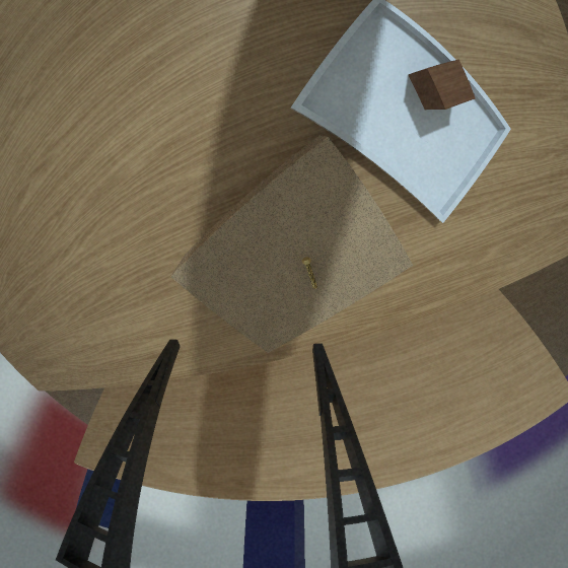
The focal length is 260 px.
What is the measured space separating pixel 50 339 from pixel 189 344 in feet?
1.145

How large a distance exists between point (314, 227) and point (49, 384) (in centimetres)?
86.8

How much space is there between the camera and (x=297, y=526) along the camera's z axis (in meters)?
0.817

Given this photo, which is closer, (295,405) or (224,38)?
(224,38)

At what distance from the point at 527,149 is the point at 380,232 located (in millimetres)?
234

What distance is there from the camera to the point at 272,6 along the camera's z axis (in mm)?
120

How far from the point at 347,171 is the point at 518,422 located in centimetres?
55.0

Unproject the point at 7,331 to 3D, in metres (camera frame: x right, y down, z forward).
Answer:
(-0.708, 0.121, 0.368)

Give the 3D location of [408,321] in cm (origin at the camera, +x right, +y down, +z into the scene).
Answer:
(16.6, 4.9, 31.1)

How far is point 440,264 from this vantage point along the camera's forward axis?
0.260 m

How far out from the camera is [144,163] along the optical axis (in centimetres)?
19.9

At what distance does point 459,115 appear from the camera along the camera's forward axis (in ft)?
0.532

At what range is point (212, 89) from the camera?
6.50 inches

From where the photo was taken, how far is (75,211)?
0.725 feet

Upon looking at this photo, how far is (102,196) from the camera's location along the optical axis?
21.4 cm

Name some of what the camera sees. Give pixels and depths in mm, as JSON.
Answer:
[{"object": "box", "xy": [276, 244], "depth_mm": 201}, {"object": "tray", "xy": [394, 113], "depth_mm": 171}, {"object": "cube", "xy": [442, 85], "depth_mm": 125}, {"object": "bolt", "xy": [307, 264], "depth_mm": 205}]

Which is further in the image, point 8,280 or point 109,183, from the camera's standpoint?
point 8,280

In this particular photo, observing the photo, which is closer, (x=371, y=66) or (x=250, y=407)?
(x=371, y=66)
